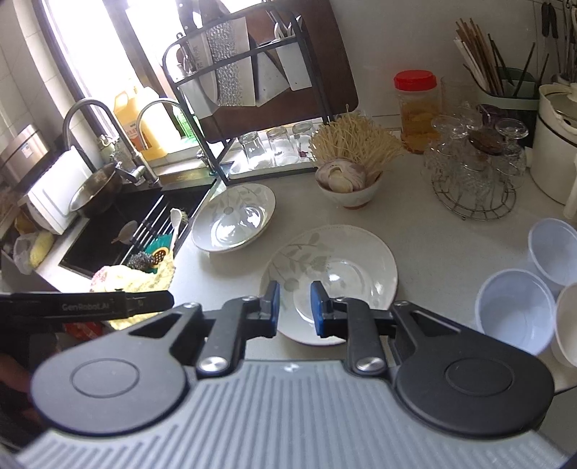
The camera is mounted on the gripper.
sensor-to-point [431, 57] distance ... 0.44 m.
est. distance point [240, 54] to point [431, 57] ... 0.40 m.
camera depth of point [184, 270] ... 0.49 m.
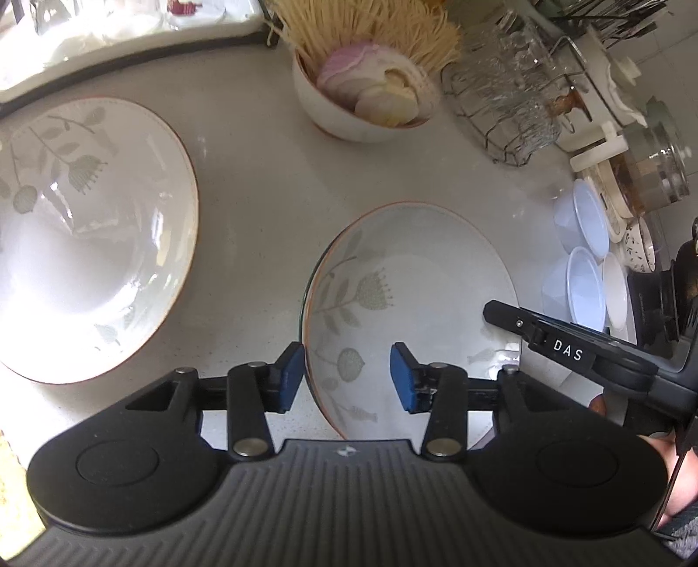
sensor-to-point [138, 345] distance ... 0.14 m.
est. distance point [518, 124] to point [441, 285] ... 0.21 m.
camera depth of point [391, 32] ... 0.18 m.
